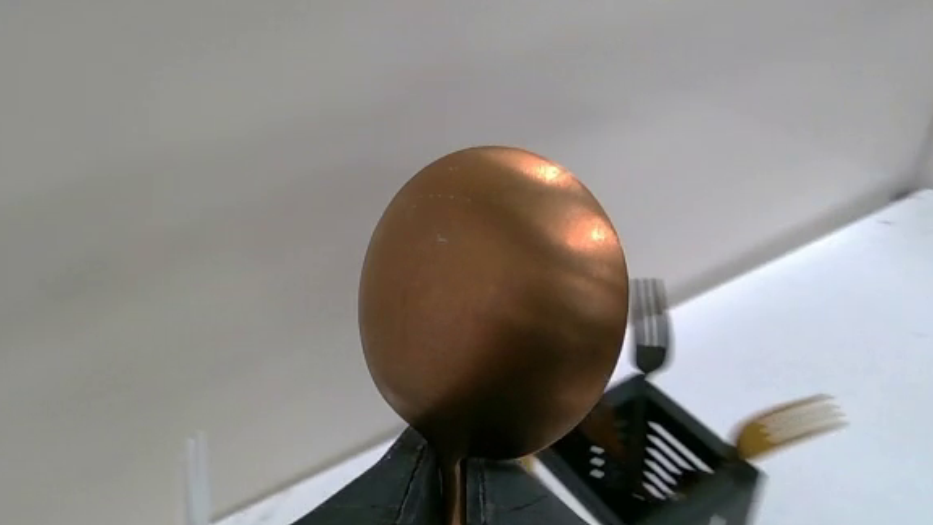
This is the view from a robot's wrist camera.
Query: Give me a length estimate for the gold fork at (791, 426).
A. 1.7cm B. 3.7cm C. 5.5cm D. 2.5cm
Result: C.
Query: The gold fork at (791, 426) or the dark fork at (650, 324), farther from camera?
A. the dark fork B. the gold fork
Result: A.
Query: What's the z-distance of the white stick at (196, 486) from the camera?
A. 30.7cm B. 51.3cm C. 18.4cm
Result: A.
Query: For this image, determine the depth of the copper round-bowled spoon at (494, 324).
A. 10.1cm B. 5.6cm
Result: A.
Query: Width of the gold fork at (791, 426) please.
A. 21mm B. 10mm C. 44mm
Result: A.
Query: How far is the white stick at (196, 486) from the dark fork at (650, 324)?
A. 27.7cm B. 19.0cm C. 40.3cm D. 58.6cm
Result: A.
